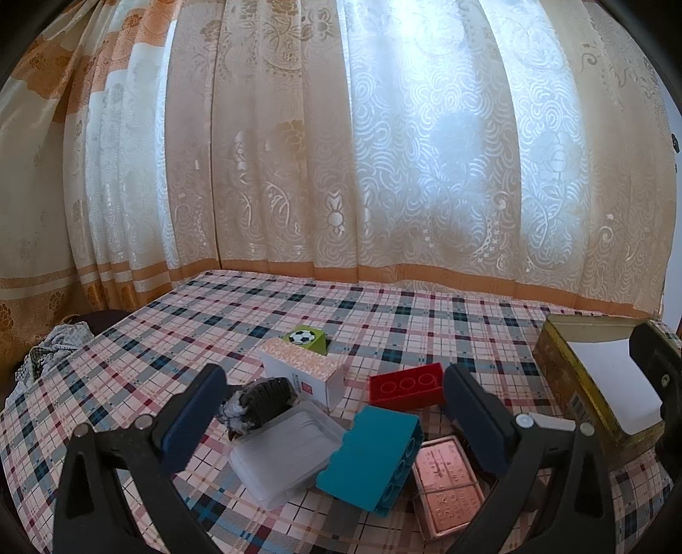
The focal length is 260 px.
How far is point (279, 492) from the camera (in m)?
0.120
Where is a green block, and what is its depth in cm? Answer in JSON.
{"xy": [313, 339], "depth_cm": 25.6}
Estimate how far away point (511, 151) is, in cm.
27.2
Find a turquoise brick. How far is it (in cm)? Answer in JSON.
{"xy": [365, 474], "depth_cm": 11.6}
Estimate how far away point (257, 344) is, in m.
0.299
